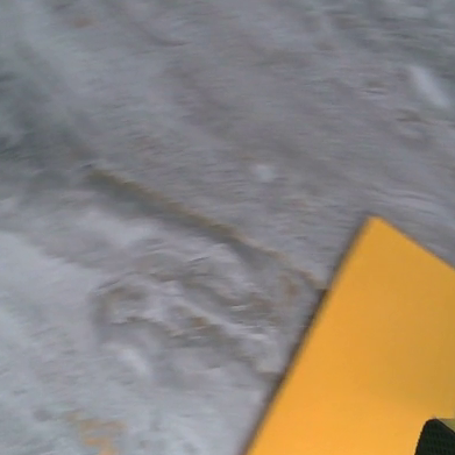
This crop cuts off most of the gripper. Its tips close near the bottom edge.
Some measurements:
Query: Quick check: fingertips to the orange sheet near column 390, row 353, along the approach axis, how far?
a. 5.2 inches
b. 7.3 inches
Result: a. 5.2 inches
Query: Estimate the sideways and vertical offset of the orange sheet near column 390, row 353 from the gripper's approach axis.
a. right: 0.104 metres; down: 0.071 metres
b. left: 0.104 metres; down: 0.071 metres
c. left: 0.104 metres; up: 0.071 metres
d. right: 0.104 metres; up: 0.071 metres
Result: a. right: 0.104 metres; down: 0.071 metres
